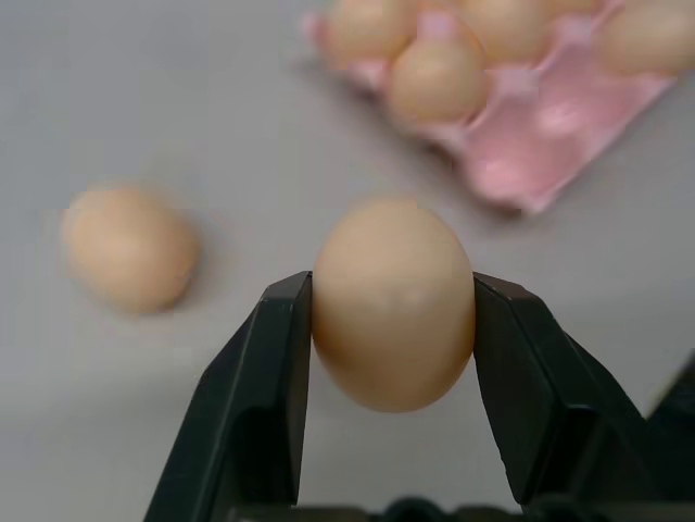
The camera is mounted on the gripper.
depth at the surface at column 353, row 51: 180 mm.
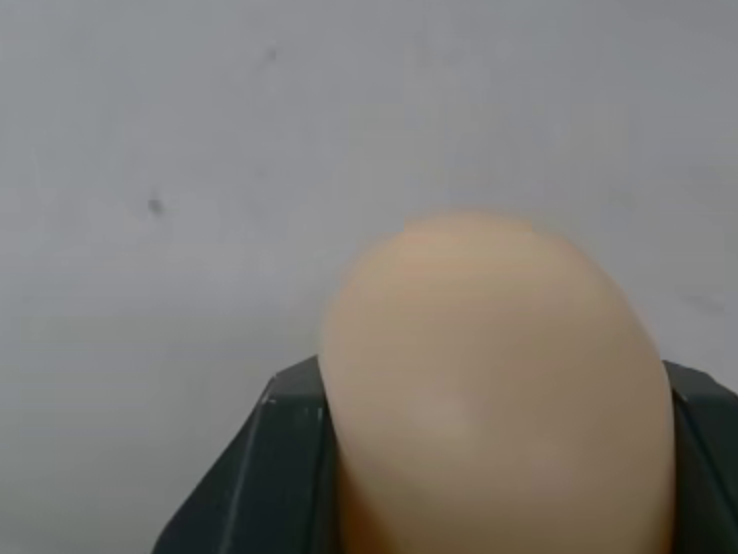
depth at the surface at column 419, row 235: 83 mm.
